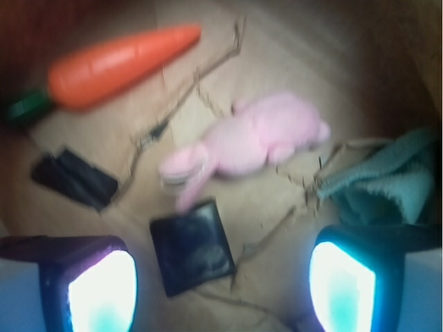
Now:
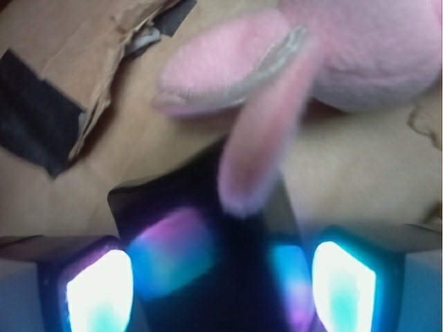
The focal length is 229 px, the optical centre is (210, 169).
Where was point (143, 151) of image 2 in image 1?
[148, 197]
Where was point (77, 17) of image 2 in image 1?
[108, 132]
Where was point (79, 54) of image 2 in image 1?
[111, 151]
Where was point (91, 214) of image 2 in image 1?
[122, 232]
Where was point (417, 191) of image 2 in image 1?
[281, 203]
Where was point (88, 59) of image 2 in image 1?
[117, 154]
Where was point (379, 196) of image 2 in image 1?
[262, 207]
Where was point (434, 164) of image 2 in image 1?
[288, 190]
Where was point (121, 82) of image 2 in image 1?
[135, 164]
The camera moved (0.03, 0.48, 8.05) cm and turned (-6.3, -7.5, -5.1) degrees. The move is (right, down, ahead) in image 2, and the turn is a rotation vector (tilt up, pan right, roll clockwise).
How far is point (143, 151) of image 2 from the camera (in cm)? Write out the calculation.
Same point in image 1: (148, 197)
Lens distortion: small
Without the rotation = (148, 197) rotated by (6.3, 7.5, 5.1) degrees = (178, 167)
Disparity in x = 178 - 143 = 35 px
Pixels from centre = 178 - 210 = -32 px
Depth = (focal length · move right - pixels from centre · move ahead) / disparity = (229 · 0.03 - (-32) · 8.05) / 35 = (6.87 - (-257.6)) / 35 = 264.47 / 35 = 7.6 cm
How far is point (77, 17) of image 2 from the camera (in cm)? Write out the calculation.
Same point in image 1: (108, 132)
Lens distortion: too large to triangulate
Estimated depth ≈ 7.1 cm
